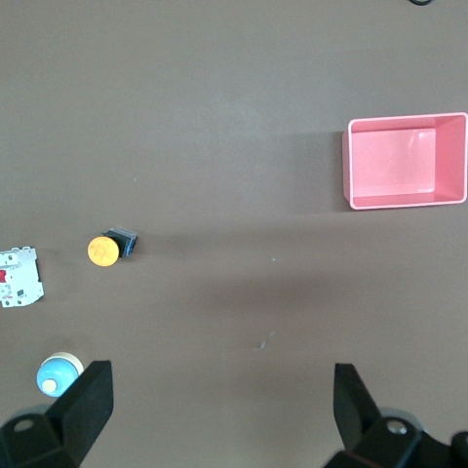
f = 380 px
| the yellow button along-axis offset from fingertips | 318 millimetres |
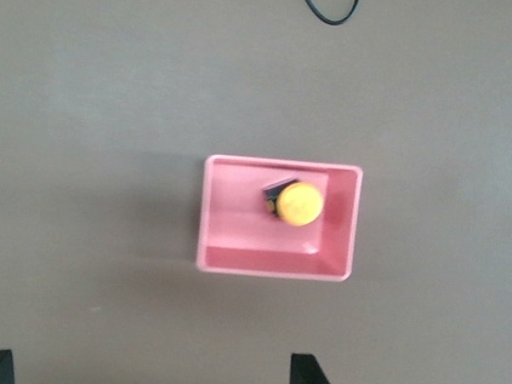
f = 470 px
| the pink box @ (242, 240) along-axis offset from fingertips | 338 millimetres |
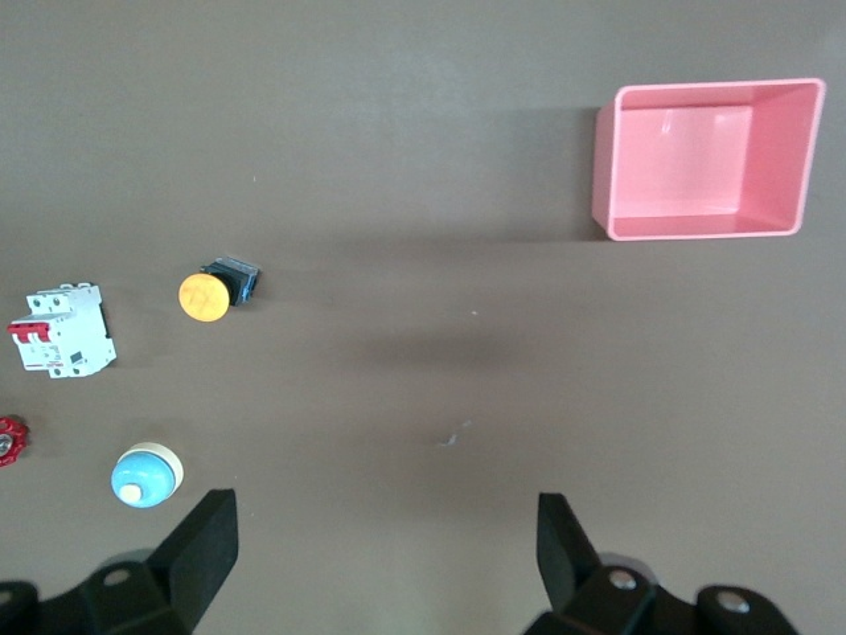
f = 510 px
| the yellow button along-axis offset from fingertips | 244 millimetres |
